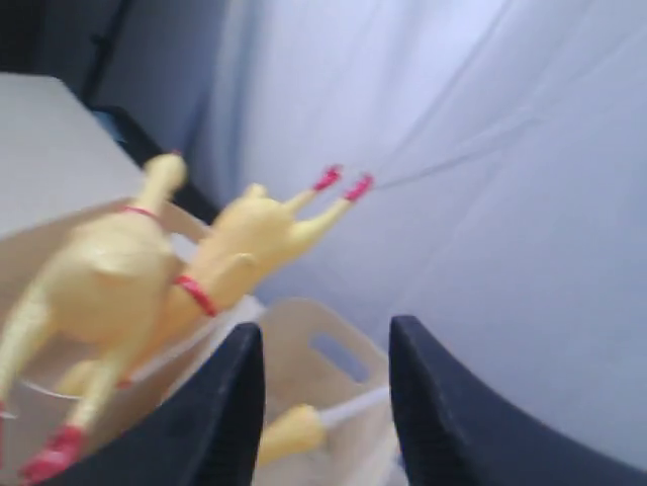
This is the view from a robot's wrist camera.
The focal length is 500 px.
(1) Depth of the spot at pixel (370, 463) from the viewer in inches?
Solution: 17.2 inches
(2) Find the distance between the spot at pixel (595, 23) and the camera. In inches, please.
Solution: 21.2 inches
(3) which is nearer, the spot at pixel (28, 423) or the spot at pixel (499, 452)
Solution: the spot at pixel (499, 452)
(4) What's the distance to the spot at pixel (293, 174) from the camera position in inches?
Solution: 31.9 inches
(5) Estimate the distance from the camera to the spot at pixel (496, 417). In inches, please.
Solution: 2.9 inches
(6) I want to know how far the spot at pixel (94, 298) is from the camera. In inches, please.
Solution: 13.7 inches
